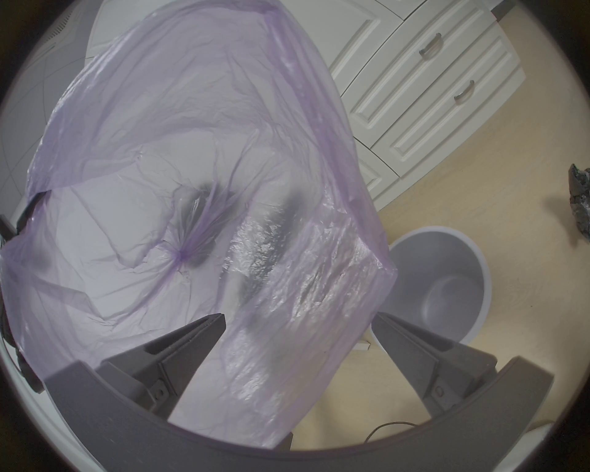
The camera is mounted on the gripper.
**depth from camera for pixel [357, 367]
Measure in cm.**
44.7cm.

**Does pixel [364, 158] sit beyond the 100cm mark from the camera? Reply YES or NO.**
NO.

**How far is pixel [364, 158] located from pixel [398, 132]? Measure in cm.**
14.9cm.

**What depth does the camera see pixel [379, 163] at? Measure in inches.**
20.4in.

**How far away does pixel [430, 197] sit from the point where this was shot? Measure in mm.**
460mm.

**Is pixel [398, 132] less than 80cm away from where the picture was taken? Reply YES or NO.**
YES.

